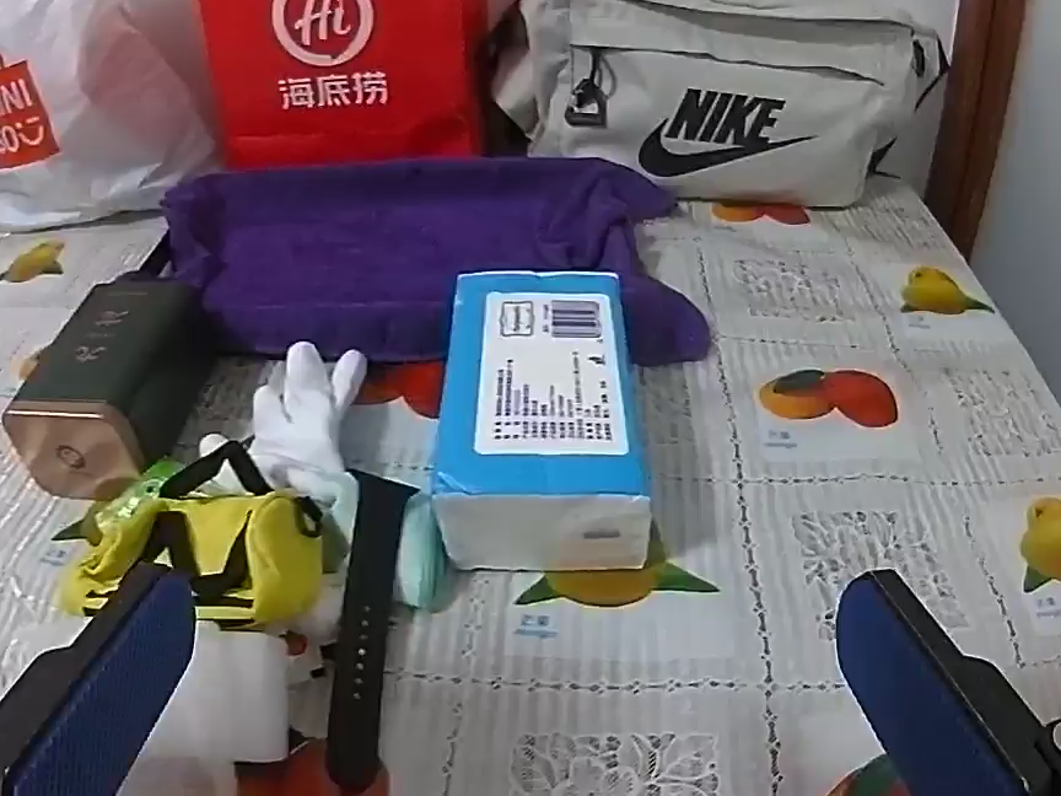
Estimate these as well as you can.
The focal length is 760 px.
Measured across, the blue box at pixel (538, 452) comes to 87 mm.
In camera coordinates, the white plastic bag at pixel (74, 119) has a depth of 526 mm.
